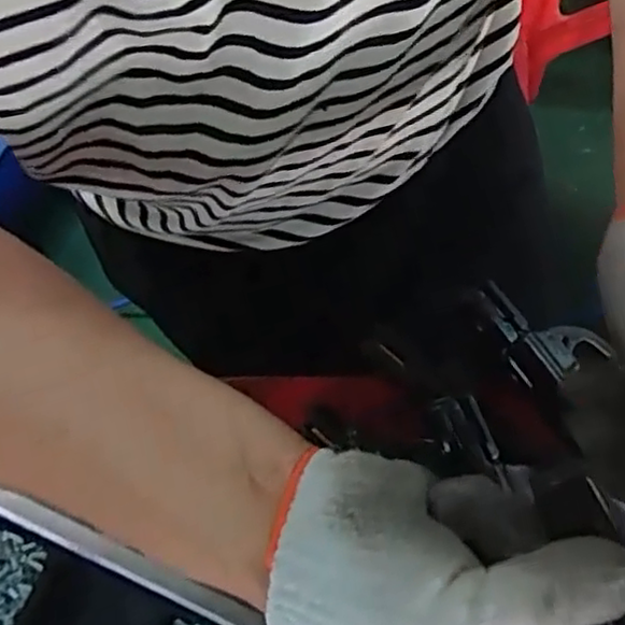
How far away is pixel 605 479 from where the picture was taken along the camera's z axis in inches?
11.58

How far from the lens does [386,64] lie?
319 mm

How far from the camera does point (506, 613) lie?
23.4 cm

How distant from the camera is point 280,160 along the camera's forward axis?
1.184 feet

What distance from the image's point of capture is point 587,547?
0.236 m

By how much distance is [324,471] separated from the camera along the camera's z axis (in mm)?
288

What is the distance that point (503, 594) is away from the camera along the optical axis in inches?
9.30

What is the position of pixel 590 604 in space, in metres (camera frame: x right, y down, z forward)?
(0.096, 0.099, 0.232)

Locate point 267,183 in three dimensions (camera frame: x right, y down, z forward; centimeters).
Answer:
(-1.9, -6.9, 38.5)

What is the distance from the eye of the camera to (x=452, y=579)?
24.2 cm

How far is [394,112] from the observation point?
0.366 metres

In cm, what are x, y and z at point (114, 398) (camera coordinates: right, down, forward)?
(-7.1, 3.2, 29.9)
